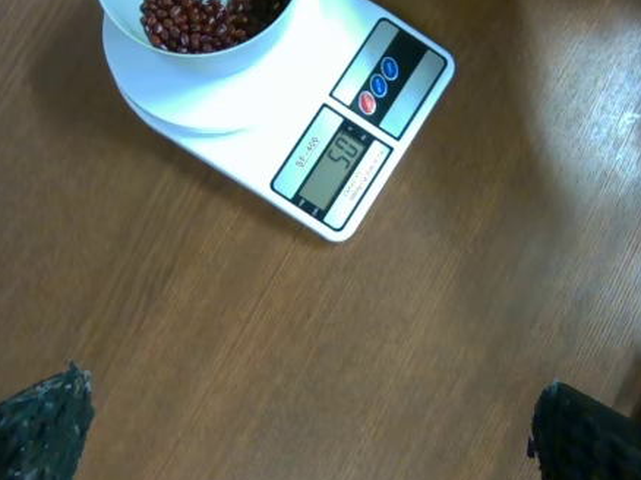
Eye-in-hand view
The sideways and vertical offset from the gripper's axis to the bowl at pixel [242, 59] is 4.4 cm to the left and 4.4 cm up.
Measured sideways from the fingers, the position of the display at pixel [334, 169] is 1.0 cm to the right.
The three-part move needed to put the fingertips on the scale at pixel [300, 125] is 1.2 cm to the left, 0.0 cm up and 24.2 cm forward.
The display at pixel [334, 169] lies ahead of the gripper tips, along the gripper axis, by 22.9 cm.
Looking through the camera, the bowl at pixel [242, 59] is about 27.3 cm away.
